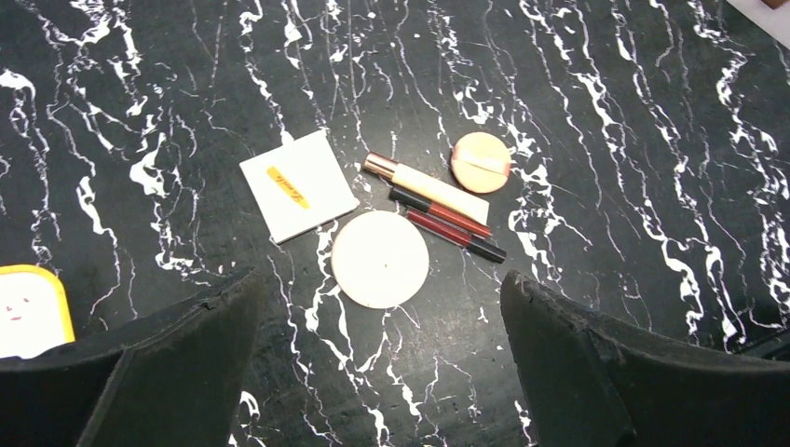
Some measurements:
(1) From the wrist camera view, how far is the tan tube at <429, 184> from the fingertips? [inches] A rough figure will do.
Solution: 9 inches.
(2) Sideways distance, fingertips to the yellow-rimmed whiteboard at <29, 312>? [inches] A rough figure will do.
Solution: Left by 10 inches.
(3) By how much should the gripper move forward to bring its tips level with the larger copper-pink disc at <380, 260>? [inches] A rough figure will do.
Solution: 5 inches.
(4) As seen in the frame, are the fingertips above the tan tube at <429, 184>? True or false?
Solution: False.
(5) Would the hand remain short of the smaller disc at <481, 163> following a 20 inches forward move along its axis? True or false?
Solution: False.
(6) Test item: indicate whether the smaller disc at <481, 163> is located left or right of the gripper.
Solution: Right.
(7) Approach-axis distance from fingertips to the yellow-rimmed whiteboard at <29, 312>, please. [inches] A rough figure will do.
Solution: 2 inches.
